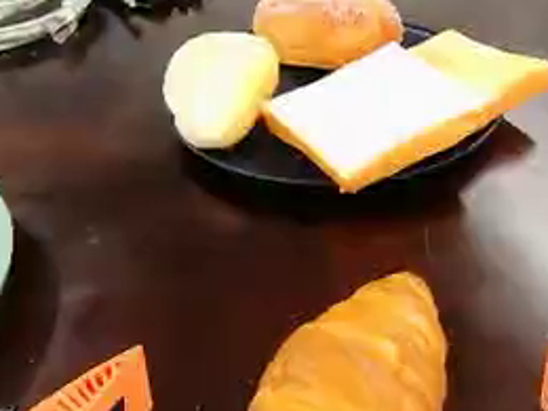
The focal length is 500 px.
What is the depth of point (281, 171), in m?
0.317
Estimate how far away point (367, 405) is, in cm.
17.2
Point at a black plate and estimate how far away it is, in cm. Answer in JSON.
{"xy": [264, 159], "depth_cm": 32.7}
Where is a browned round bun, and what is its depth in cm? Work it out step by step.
Pixel: (325, 22)
Edges: (253, 23), (401, 23)
Apparent size = 401 − 253 = 148 px
Real size ≈ 12.0 cm
Depth = focal length × real size ÷ apparent size = 500 × 12.0 ÷ 148 = 40.5 cm
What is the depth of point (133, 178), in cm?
33.2
